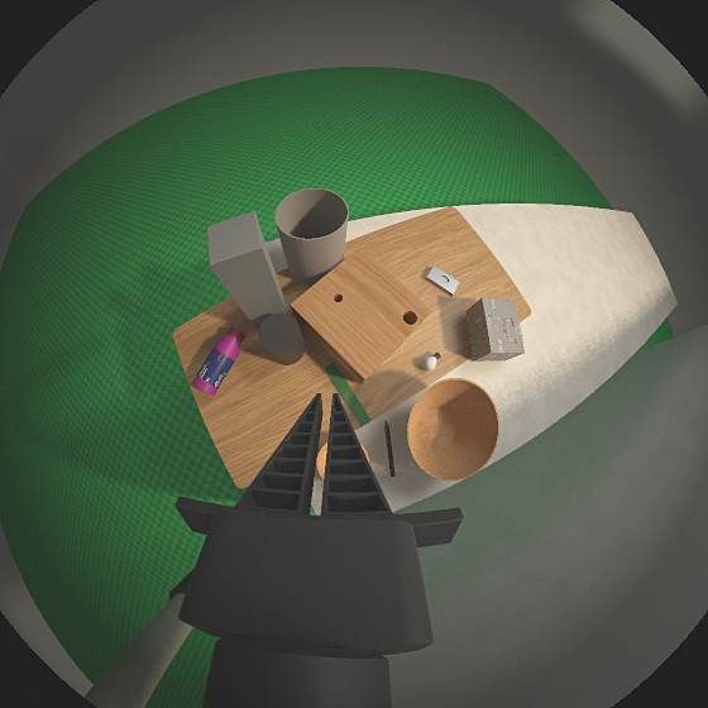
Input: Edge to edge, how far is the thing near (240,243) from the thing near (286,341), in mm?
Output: 12 mm
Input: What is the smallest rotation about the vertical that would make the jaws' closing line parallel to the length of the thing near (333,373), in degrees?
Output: 58 degrees
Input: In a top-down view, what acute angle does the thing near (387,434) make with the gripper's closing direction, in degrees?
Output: 83 degrees
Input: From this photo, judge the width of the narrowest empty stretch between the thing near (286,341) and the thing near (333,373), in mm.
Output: 42 mm
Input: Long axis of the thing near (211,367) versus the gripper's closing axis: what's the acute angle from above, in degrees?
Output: 61 degrees
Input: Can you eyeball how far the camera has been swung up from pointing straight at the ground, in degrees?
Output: 15 degrees
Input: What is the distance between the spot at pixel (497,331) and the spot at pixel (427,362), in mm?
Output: 136 mm
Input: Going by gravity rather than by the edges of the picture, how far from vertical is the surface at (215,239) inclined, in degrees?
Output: 90 degrees
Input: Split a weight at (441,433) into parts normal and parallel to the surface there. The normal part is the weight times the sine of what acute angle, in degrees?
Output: 90 degrees
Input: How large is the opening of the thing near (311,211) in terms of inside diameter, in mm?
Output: 108 mm
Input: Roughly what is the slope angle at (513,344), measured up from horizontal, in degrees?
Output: 0 degrees
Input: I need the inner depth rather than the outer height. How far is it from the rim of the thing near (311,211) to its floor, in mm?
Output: 140 mm
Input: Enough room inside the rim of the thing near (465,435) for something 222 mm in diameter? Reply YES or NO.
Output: NO
